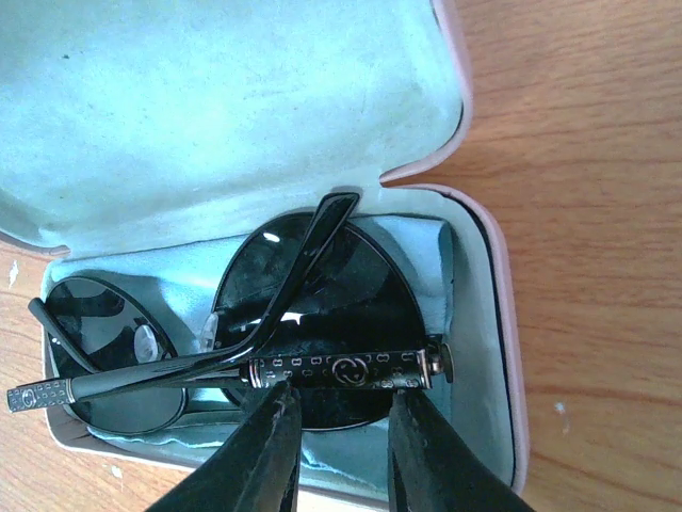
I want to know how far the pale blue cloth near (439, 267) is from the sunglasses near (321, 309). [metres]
0.028 meters
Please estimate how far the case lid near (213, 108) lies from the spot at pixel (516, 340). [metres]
0.086 meters
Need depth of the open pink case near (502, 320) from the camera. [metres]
0.085 meters
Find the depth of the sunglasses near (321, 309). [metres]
0.094 meters
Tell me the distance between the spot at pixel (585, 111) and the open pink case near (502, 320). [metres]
0.045 meters
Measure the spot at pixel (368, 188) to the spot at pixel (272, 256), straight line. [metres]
0.028 meters
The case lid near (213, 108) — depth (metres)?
0.097 meters
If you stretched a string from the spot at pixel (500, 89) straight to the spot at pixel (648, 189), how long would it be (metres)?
0.036 meters
